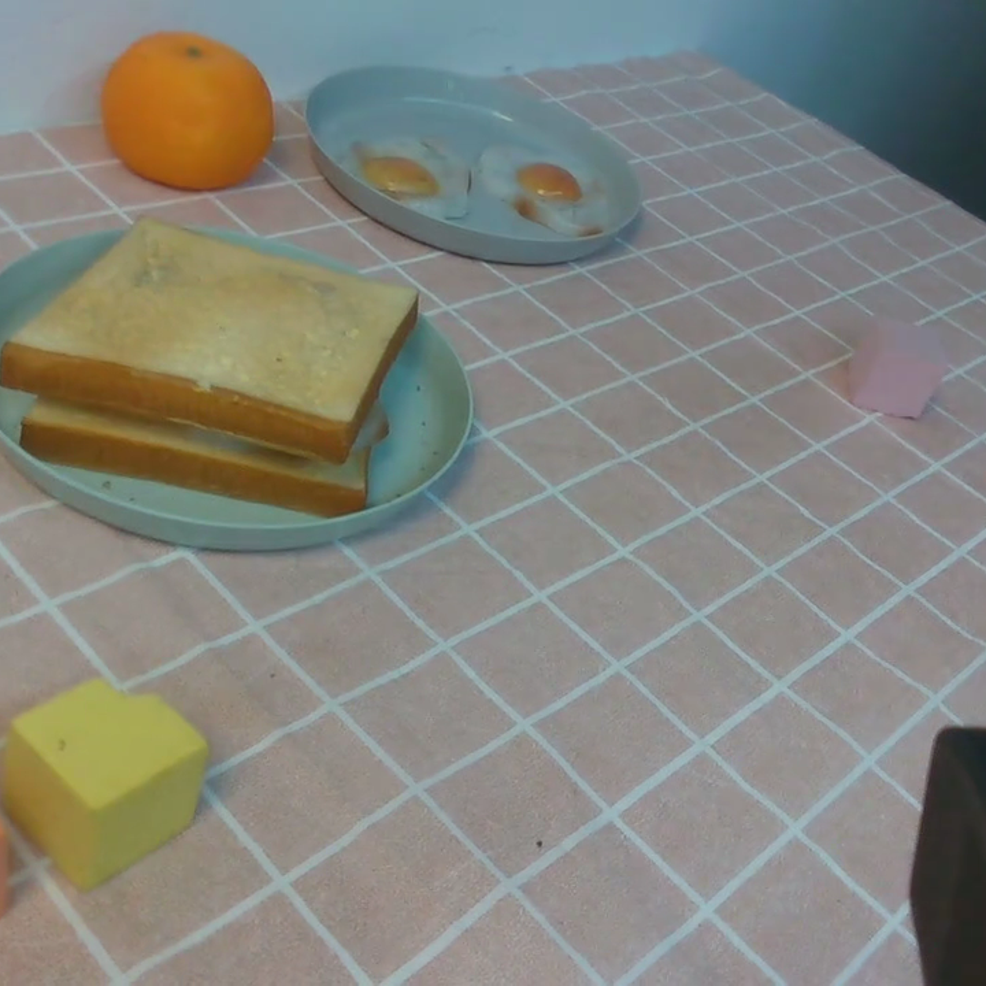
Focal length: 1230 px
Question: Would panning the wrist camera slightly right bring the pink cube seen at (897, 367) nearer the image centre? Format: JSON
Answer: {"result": "yes"}

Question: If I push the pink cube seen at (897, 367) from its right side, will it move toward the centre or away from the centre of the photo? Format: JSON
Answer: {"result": "toward the centre"}

